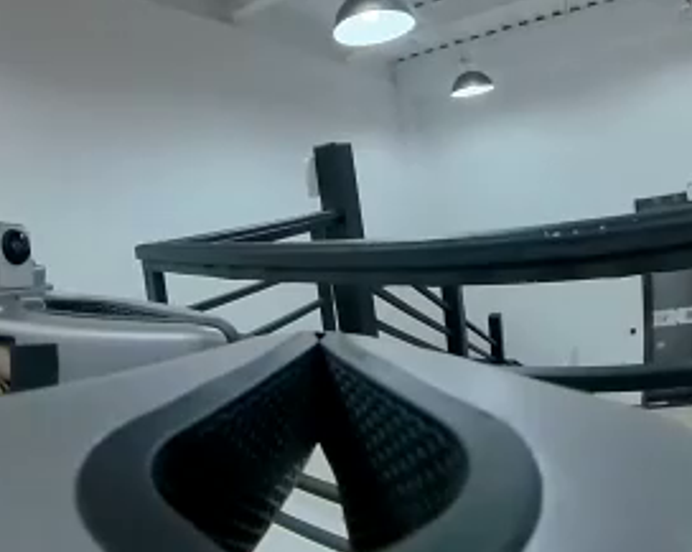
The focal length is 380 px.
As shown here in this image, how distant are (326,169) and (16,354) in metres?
1.90

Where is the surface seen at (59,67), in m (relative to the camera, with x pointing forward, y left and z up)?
(1.719, 1.739, 1.123)

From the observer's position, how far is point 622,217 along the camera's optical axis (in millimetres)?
474

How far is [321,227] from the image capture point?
5.960 feet

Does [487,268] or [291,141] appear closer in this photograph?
[487,268]

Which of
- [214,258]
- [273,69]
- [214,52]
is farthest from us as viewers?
[273,69]

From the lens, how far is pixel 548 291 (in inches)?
211.06

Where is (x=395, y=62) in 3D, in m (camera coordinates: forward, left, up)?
(5.372, -0.833, 3.290)

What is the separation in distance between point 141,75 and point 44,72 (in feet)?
2.20

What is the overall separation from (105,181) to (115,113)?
459mm

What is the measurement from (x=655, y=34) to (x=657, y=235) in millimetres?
5665

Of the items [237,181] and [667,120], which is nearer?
[237,181]

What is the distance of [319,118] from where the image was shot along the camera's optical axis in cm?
386.8

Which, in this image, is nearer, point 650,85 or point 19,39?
point 19,39

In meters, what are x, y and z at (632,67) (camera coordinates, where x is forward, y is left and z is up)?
(3.934, -3.881, 2.426)

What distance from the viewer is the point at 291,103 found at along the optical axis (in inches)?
136.86

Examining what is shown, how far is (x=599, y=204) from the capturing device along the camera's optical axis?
187.89 inches

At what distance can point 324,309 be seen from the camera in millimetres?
1888

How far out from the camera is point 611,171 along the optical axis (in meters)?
4.55

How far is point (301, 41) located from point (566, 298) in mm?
4885

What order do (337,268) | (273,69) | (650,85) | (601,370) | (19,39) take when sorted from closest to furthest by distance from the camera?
(601,370)
(337,268)
(19,39)
(273,69)
(650,85)

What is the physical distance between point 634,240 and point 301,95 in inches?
145.74

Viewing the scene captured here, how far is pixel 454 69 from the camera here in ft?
16.69
